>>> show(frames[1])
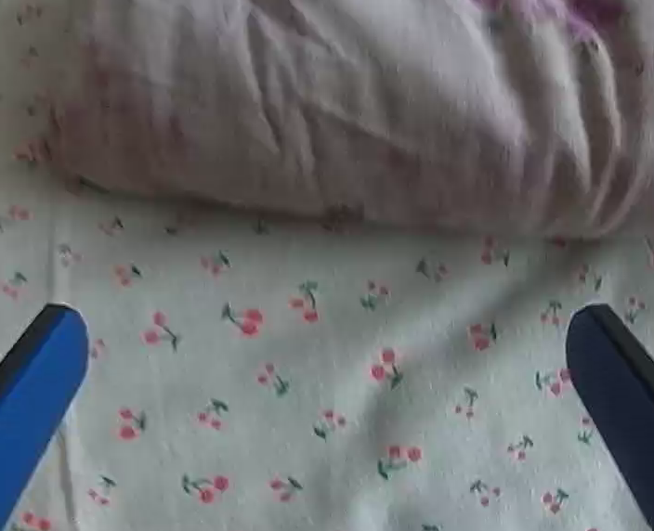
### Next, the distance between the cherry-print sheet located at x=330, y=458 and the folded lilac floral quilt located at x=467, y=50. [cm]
18.1

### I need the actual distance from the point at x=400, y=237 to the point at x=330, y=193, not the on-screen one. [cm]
4.3

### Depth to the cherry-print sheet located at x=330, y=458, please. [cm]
22.3

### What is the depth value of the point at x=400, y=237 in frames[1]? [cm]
26.4

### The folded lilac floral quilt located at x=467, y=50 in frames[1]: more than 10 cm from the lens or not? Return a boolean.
true

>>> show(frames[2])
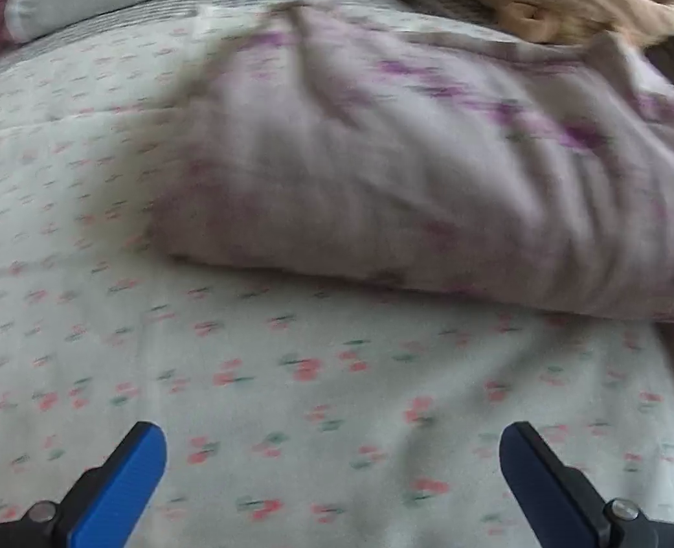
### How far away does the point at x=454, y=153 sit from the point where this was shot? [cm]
19.6

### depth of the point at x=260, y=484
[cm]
15.8

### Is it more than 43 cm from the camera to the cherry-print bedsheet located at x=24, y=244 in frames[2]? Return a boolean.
false

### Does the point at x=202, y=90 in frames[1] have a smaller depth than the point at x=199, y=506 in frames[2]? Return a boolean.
false

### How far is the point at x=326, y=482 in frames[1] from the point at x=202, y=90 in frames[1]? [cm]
16.4

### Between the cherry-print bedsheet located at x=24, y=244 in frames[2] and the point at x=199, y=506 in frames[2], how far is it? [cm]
23.9

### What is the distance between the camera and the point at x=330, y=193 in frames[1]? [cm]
24.2

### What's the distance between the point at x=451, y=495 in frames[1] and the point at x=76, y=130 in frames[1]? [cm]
22.0

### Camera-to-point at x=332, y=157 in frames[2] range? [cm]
19.6

